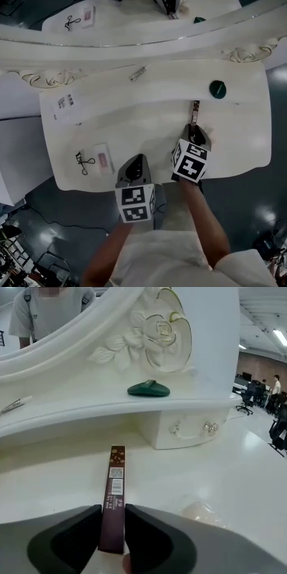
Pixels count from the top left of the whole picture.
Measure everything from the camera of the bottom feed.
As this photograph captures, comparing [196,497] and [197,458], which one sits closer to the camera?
[196,497]

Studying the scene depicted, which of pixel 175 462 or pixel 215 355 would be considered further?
pixel 215 355

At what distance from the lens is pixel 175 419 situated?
6.98 inches

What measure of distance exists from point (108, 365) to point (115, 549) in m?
0.263

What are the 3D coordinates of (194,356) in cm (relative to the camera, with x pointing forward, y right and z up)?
(26.4, 12.2, 16.9)

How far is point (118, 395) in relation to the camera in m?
0.158

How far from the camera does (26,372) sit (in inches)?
5.36

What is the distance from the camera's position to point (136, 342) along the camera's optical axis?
0.206 m

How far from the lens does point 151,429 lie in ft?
0.650

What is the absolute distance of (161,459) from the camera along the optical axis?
187 mm

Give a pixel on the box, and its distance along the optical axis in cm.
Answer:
(114,484), 10.9 cm

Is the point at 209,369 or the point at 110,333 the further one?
the point at 209,369

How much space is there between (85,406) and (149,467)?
11.9 centimetres

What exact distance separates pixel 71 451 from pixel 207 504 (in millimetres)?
221

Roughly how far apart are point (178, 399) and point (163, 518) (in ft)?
0.421

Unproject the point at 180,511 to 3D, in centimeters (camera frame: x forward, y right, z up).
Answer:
(11.8, 4.5, -8.7)

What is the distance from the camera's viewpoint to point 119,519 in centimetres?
8.9

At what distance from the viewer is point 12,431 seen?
88 millimetres
